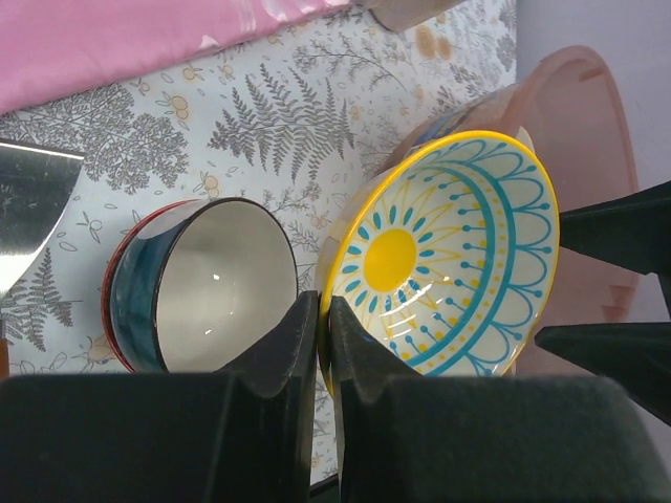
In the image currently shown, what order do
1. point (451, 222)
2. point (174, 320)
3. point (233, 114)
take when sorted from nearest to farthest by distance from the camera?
point (451, 222)
point (174, 320)
point (233, 114)

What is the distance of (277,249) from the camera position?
27.0 centimetres

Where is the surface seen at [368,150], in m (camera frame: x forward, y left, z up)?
(0.425, -0.043, 0.108)

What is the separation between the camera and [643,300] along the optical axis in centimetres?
56.2

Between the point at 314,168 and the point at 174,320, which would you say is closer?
the point at 174,320

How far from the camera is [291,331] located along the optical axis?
104 mm

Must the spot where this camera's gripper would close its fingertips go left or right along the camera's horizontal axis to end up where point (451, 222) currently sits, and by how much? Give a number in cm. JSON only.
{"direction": "right", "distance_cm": 6.0}

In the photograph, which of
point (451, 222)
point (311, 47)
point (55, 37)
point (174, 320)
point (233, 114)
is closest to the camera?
point (451, 222)

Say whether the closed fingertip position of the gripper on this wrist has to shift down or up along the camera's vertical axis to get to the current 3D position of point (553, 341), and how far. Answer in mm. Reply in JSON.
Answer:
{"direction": "down", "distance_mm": 19}

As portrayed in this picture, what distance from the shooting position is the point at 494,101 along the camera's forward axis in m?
0.352

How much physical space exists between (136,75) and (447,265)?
23.7 cm

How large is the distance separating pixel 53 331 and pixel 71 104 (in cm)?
13.9

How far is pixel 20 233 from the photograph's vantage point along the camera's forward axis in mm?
230

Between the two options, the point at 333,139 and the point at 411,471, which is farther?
the point at 333,139

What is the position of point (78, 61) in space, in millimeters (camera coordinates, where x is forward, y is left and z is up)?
(238, 146, 114)

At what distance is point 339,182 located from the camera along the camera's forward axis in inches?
15.65

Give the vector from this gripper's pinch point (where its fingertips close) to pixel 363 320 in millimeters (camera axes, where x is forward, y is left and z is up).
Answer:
(39, -18, -12)

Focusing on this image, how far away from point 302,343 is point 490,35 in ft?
2.134

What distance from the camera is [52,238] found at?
24.3cm

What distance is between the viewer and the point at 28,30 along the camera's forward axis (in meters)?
0.222

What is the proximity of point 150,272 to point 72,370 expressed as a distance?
11.7 centimetres

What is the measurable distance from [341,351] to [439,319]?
121mm

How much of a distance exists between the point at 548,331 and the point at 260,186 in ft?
0.786

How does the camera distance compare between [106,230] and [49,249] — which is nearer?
[49,249]

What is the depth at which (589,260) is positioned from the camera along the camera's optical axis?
1.845ft

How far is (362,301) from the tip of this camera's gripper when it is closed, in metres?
0.043

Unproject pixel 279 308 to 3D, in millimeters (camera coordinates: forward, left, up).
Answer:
(283, 33, -37)
